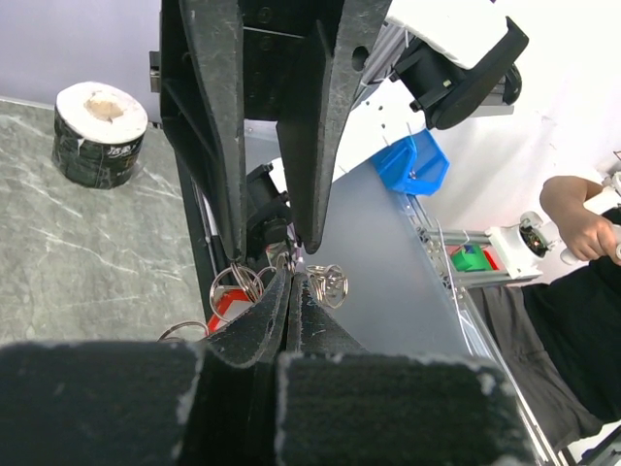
If I'm looking through this camera, how far away is the spot at (207, 84)?
Approximately 0.125 m.
The spot at (371, 227) and the spot at (316, 264): which of them is farther from the lens?
The spot at (371, 227).
What's the distance between the spot at (371, 227) and the spot at (212, 135)?
Approximately 0.676 m.
please estimate depth for the spot at (596, 264)
Approximately 0.945 m.
In this picture, how far from the camera is the spot at (316, 16)?
Approximately 0.149 m.
Would you say the spot at (212, 135) lies more than 0.23 m from where the camera is? True or false?
False.
